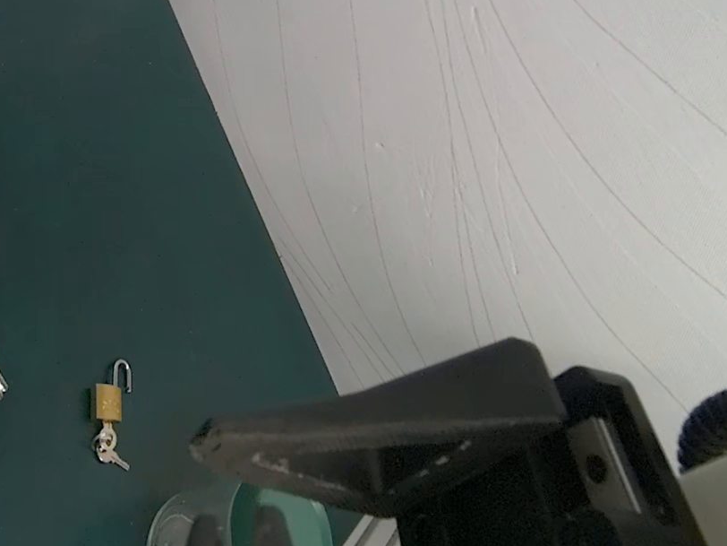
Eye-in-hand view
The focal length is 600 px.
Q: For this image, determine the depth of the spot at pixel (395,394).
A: ~14.0 centimetres
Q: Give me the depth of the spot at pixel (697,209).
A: ~64.0 centimetres
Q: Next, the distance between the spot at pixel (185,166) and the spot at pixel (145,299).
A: ~18.0 centimetres
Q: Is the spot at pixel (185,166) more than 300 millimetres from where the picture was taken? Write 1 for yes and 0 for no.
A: 1
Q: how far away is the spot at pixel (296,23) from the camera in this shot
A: ~73.6 centimetres
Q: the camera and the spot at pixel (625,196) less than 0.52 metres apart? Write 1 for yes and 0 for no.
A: 0
